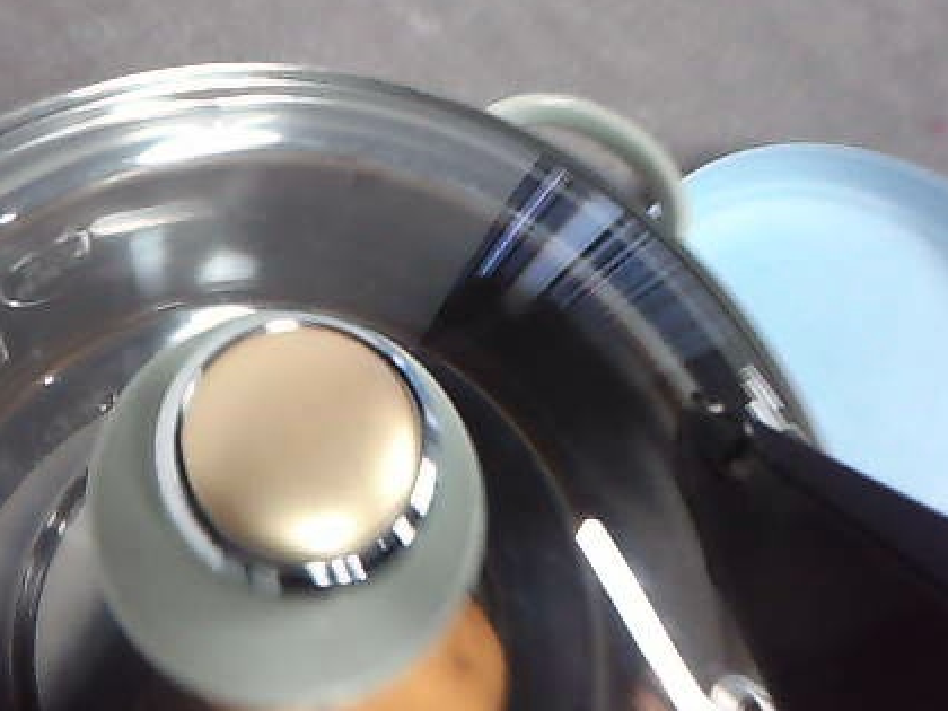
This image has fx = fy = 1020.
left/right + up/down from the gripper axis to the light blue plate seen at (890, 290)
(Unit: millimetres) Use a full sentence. The alignment correction needed for the light blue plate seen at (890, 290) in the end effector's frame is 225 millimetres right and 100 millimetres down.
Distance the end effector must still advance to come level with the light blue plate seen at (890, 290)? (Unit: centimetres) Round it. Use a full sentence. The along-axis distance from the fingertips to the light blue plate seen at (890, 290) works out to 27 centimetres.
